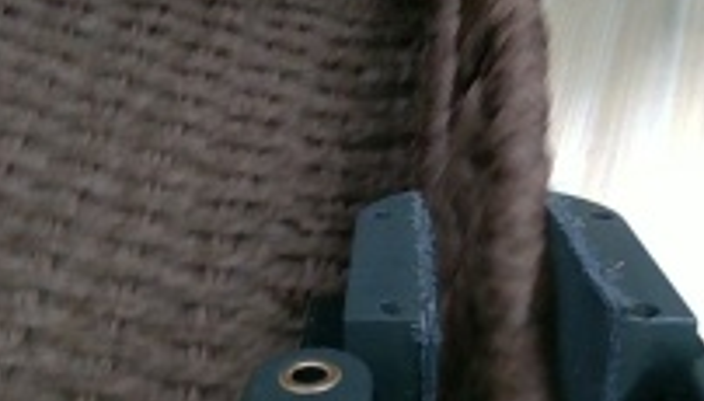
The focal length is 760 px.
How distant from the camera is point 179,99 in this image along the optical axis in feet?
0.846

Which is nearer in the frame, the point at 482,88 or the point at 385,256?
the point at 385,256

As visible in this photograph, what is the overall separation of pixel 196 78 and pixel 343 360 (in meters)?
0.204

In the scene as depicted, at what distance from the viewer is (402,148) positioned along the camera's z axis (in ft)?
0.802

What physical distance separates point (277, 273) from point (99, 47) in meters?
0.110

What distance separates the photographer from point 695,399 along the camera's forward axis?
6.7cm

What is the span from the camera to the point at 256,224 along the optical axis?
0.231m

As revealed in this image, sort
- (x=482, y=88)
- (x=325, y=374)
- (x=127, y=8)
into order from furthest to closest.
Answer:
(x=127, y=8) → (x=482, y=88) → (x=325, y=374)

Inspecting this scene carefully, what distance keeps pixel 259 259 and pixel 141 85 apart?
7.9cm

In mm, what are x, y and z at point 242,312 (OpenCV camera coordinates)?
(-30, 31, 214)

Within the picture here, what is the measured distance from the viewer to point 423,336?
0.078 m

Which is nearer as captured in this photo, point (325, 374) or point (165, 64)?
point (325, 374)

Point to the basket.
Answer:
(482, 221)

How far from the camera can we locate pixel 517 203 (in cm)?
9.3

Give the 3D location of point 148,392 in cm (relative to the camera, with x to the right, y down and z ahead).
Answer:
(-5.2, 5.0, 20.0)

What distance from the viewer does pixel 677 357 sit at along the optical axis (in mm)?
73

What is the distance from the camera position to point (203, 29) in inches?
10.82

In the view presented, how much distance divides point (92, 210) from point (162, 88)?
5.1 centimetres
